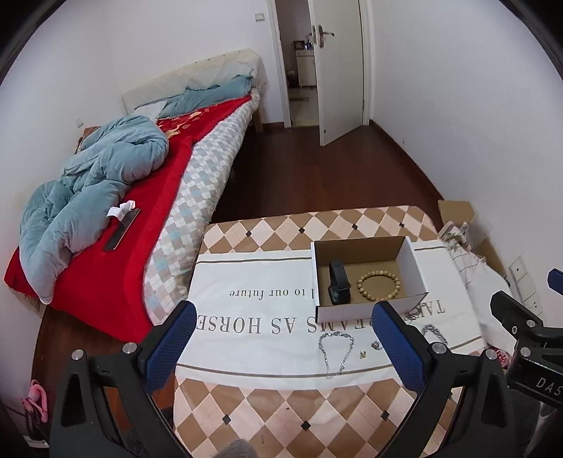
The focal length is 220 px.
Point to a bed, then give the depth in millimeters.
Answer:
(197, 183), 653 millimeters

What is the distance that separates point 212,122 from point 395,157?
55.88 inches

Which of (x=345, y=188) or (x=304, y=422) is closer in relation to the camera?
(x=304, y=422)

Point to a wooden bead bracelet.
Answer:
(378, 285)

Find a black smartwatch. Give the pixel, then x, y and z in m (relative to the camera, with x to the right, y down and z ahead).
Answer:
[339,282], at (0.089, 0.069, 0.333)

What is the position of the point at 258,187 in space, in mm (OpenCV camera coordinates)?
(-165, -342, 1393)

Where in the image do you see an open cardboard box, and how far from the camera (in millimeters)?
(415, 268), 312 millimeters

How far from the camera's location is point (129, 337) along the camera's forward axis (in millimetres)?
465

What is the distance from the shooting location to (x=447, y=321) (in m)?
0.292

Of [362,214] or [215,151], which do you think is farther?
[215,151]

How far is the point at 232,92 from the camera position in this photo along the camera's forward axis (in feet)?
4.752

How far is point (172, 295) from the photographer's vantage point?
1.357 feet

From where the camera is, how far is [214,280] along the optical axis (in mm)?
417

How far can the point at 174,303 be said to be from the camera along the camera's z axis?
1.349 feet

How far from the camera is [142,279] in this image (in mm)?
392

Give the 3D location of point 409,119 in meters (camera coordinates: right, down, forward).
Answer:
(0.948, -0.897, 1.237)

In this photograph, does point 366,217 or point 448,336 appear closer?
point 448,336

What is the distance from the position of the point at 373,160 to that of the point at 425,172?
43.9cm

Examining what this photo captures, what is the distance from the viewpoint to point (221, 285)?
40.7 cm

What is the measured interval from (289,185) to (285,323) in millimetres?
1138

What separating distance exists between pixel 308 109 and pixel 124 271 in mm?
2961
